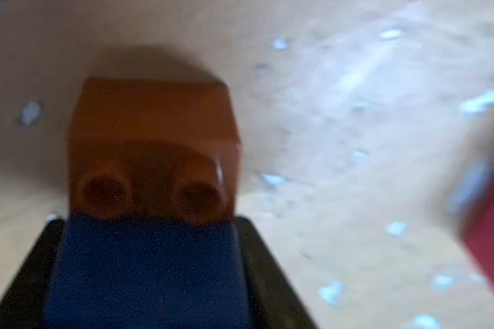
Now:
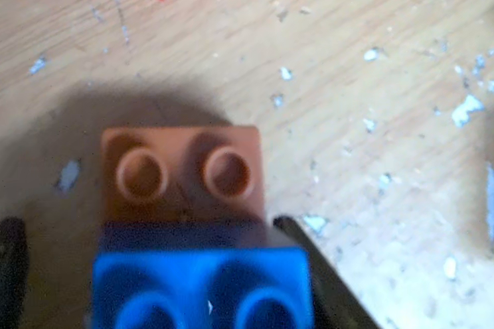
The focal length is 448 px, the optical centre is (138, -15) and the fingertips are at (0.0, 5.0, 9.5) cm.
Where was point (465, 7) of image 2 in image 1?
out of view
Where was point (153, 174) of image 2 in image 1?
[116, 191]
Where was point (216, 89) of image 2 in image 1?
[192, 52]
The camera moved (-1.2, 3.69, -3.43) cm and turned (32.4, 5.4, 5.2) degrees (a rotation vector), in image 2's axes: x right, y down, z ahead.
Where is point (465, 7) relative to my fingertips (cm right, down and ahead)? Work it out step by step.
In image 1: out of view, so can't triangulate
Depth: about 11.5 cm
Right of the camera = (x - centre x) * depth / focal length = (465 - 138) * 11.5 / 448 = 8.4 cm
Down from the camera = (y - centre y) * depth / focal length = (7 - (-15)) * 11.5 / 448 = 0.6 cm
From the fingertips = (right, down, depth) - fingertips = (8.4, 0.6, 11.5) - (0.0, 5.0, 9.5) = (8.4, -4.4, 2.0) cm
Between the fingers? no
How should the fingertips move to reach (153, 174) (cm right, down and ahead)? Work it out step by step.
In image 1: (116, 191)
Lens distortion: small
Corrected for the turn = (116, 191) rotated by (-32.4, -5.4, -5.2) degrees = (91, 688)
Disparity in y = 688 - 174 = 514 px
Pixels from centre = 688 - (-15) = 703 px
Depth = (focal length * move down - pixels from centre * move ahead) / disparity = (448 * 3.69 - 703 * (-3.43)) / 514 = (1653.12 - (-2411.29)) / 514 = 4064.41 / 514 = 7.9 cm
Right of the camera: about 0.3 cm
Down from the camera: about 3.1 cm
From the fingertips = (right, down, depth) - fingertips = (0.3, 3.1, 7.9) - (0.0, 5.0, 9.5) = (0.3, -1.9, -1.6) cm
Between the fingers? no
